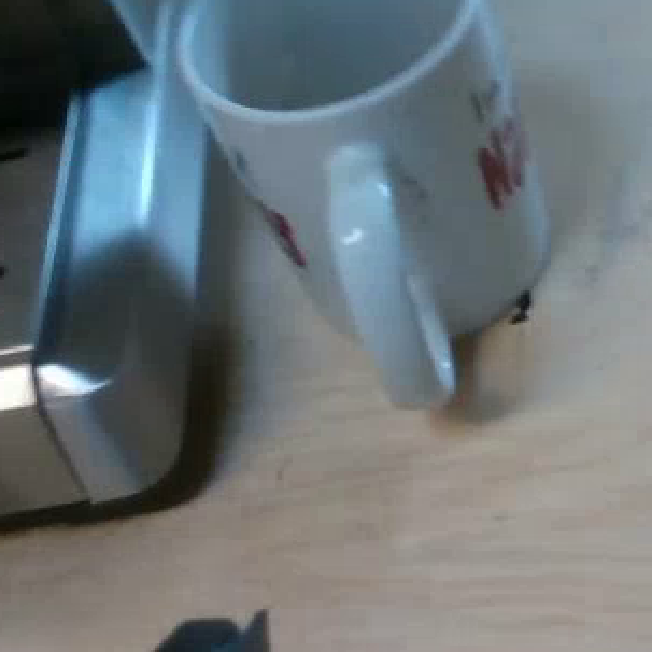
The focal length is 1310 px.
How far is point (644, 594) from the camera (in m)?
0.33
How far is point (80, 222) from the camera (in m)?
0.37
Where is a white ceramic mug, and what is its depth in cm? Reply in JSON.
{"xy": [364, 110], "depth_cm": 31.8}
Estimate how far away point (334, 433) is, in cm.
38.2
